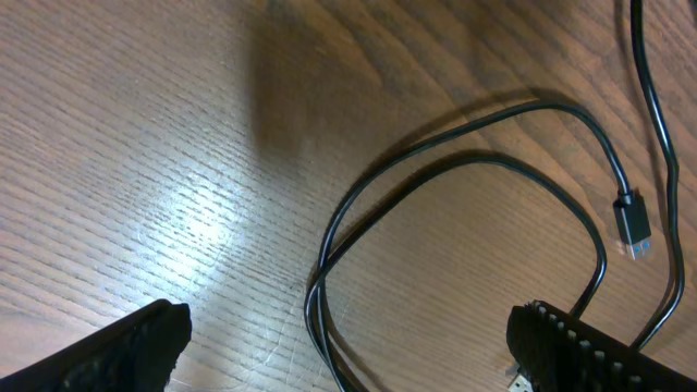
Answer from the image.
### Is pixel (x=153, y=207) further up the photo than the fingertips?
yes

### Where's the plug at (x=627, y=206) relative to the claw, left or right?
right

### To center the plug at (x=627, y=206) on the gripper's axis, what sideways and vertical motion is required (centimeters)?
15.9 cm right, 2.1 cm down

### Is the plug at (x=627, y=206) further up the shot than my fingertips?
yes

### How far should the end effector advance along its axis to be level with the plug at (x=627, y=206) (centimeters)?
roughly 10.7 cm

